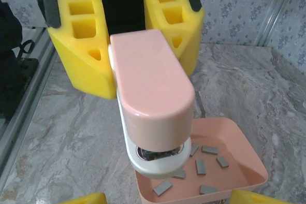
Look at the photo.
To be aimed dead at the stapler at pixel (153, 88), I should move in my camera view up.
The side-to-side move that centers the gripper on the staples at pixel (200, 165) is 54 millimetres to the right.
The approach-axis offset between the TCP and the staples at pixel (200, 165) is 191 millimetres.
